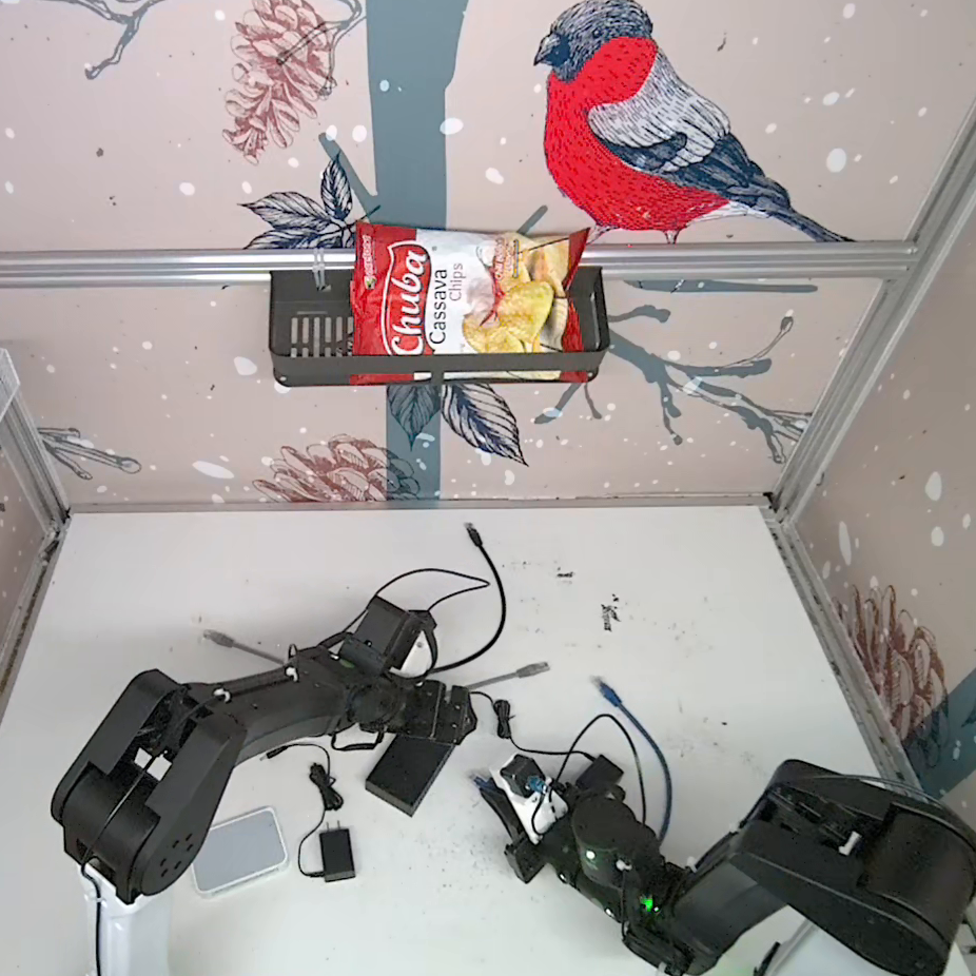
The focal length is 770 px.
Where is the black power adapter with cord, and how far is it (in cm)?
(336, 848), 85.8 cm
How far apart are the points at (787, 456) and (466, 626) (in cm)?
61.2
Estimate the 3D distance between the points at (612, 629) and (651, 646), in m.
0.057
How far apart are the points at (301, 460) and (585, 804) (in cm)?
73.0
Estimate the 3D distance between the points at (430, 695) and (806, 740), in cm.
50.8
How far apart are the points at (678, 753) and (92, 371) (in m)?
0.956
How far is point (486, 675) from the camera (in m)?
1.037
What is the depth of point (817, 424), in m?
1.173
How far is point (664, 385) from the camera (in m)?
1.147
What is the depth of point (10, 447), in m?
1.167
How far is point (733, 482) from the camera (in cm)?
126.8
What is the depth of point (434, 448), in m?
1.231
